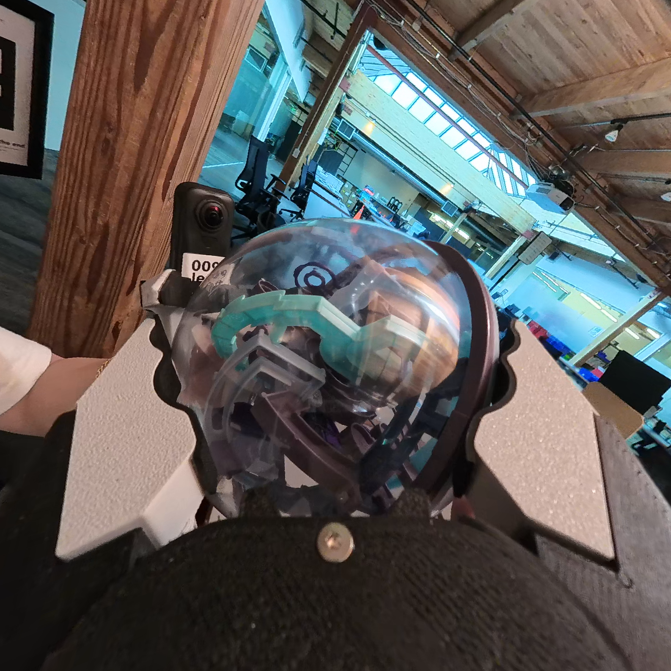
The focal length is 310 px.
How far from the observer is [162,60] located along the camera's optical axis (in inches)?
18.37

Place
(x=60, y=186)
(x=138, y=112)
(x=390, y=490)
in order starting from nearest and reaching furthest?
(x=390, y=490), (x=138, y=112), (x=60, y=186)

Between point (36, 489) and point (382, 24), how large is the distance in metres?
5.793

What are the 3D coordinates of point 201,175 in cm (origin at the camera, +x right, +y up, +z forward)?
(-212.3, 256.5, 481.8)

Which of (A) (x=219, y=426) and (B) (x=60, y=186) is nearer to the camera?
(A) (x=219, y=426)

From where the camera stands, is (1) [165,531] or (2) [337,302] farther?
(2) [337,302]

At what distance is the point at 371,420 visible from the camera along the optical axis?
0.347 ft

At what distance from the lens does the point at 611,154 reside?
4178mm

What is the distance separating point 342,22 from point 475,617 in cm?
688.0

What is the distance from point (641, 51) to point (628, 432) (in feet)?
11.180

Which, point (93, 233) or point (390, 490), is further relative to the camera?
point (93, 233)

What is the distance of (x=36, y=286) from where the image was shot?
2.130 ft

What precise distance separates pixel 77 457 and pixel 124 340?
86.9cm

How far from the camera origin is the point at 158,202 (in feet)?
1.901

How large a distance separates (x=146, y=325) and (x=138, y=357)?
19mm

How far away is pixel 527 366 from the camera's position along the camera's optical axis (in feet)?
0.305

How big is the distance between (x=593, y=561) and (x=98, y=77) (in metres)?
0.745

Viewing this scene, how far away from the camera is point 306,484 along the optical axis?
105mm

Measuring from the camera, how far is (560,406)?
0.261 feet

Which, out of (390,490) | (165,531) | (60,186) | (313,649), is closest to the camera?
(313,649)

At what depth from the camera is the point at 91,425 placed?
0.074 metres

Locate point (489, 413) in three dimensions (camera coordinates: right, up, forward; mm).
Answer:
(39, -20, 78)

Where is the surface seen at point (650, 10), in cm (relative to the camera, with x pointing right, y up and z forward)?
(244.5, 252.4, 232.0)
